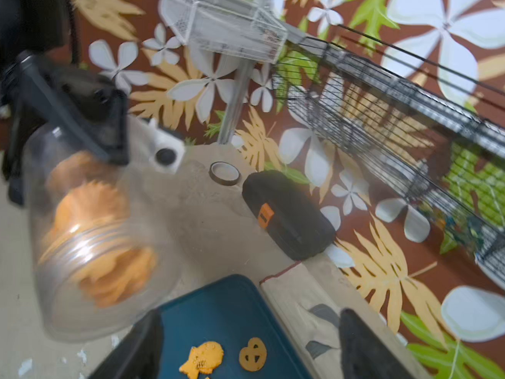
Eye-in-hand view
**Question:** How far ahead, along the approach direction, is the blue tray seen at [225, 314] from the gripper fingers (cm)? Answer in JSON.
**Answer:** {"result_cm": 23.5}

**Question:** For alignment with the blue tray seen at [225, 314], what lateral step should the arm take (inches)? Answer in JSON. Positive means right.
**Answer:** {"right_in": -1.8}

